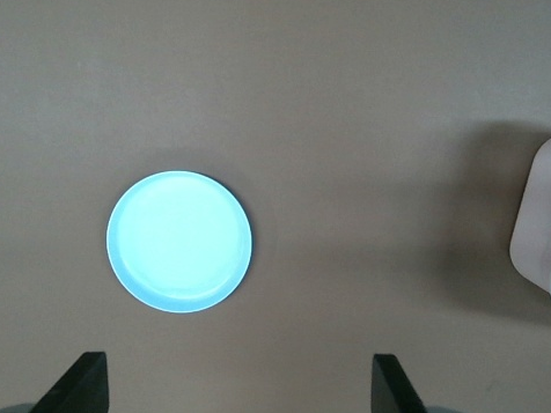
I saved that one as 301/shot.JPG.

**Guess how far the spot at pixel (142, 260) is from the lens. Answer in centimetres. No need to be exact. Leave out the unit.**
59

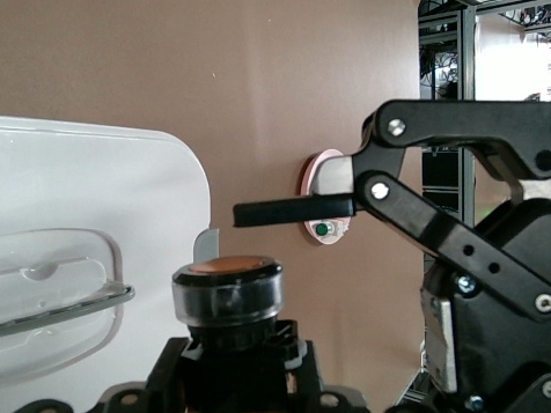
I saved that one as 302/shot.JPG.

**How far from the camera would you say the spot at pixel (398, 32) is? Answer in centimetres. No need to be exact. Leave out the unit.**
113

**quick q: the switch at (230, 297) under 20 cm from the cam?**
yes

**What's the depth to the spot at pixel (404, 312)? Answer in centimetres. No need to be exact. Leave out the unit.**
127

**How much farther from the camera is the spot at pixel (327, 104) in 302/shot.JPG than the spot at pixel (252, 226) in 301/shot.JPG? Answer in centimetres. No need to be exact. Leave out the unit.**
27

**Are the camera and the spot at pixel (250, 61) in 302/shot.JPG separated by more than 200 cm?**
no

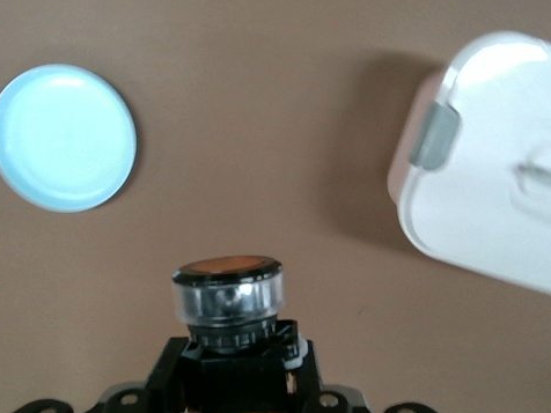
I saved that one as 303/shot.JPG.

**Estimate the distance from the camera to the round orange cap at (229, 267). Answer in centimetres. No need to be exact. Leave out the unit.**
14

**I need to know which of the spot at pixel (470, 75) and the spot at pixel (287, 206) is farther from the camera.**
spot at pixel (287, 206)

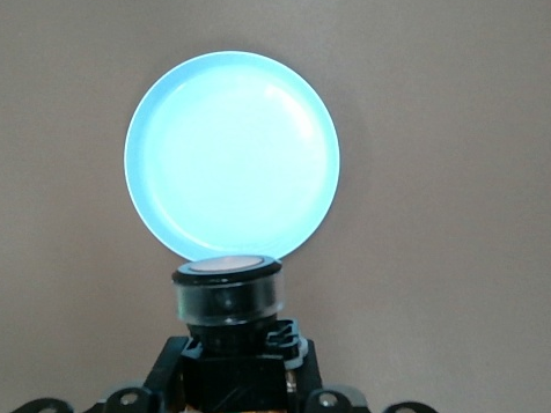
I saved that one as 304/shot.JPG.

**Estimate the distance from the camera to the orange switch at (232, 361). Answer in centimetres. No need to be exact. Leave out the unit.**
13

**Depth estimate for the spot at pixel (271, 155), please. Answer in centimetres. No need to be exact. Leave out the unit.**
40

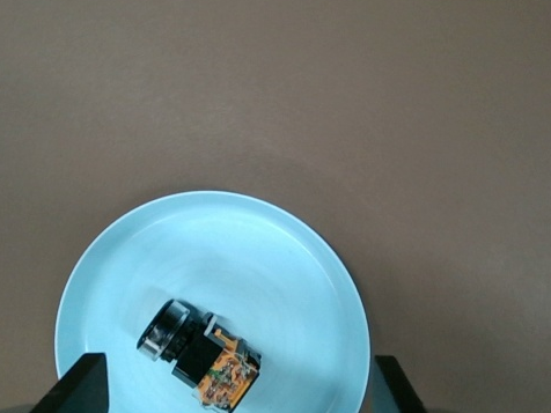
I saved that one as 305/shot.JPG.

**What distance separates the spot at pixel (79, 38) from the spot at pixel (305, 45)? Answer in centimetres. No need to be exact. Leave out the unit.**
14

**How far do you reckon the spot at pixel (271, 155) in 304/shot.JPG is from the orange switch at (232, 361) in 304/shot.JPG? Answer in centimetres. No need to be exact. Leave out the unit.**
28

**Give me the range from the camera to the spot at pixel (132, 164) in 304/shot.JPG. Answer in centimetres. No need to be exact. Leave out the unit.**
39

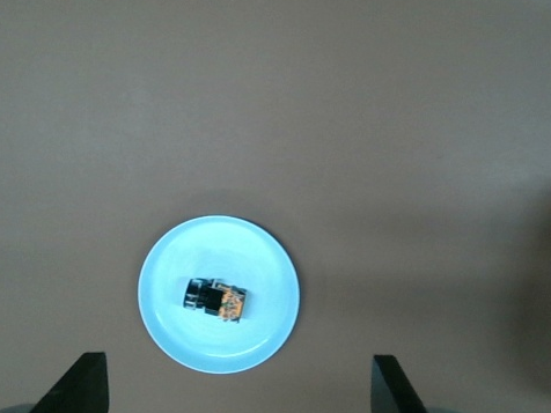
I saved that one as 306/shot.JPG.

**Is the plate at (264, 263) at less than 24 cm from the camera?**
no

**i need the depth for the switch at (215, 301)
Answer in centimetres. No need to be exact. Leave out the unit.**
50

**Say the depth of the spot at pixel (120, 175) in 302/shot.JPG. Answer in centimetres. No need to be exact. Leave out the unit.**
33

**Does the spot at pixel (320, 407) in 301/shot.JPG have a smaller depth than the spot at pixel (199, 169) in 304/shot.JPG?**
no

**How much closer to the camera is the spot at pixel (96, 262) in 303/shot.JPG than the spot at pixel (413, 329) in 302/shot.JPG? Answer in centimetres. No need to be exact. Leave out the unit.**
71

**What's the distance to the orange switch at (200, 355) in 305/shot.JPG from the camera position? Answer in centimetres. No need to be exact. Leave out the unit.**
25

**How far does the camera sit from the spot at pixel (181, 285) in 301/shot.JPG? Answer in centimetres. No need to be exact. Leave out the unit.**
59

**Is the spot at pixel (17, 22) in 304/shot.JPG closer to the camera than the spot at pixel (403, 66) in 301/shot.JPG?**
yes

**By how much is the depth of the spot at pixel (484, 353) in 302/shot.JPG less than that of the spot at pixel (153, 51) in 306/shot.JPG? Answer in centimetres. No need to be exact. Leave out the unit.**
39

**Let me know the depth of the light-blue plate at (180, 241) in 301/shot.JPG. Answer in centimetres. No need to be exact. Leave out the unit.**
59

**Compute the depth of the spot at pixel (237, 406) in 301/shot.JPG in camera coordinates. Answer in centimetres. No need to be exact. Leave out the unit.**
62

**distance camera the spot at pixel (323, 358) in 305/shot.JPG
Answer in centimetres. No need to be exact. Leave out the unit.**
27

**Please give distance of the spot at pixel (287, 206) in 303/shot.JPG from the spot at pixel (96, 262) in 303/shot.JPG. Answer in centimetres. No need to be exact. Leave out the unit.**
28

